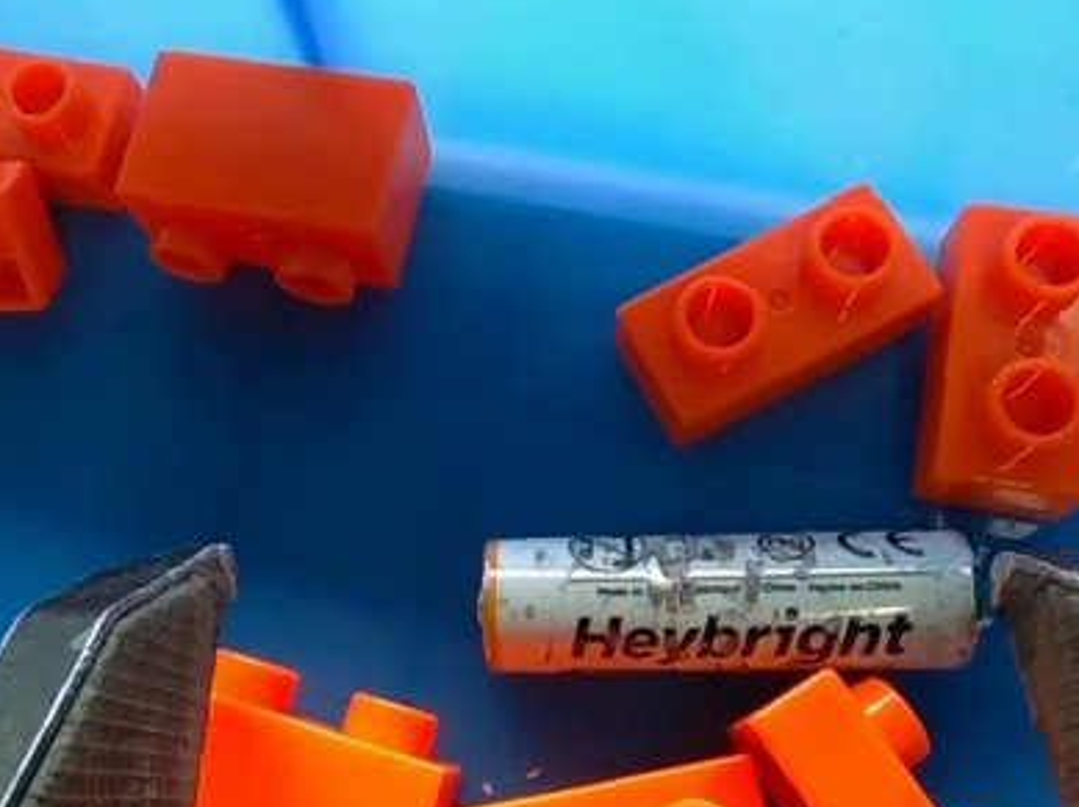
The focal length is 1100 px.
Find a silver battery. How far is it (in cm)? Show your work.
Position in the image: (733, 600)
Edges: (478, 603), (977, 599)
Size in the image = sqrt((977 - 478)^2 + (603 - 599)^2) = 499 px
Actual size ≈ 5.2 cm
Depth = focal length * actual size / size in the image = 1100 * 5.2 / 499 = 11.5 cm
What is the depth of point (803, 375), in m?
0.128
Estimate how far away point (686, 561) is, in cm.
11.8
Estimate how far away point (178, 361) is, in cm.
14.1
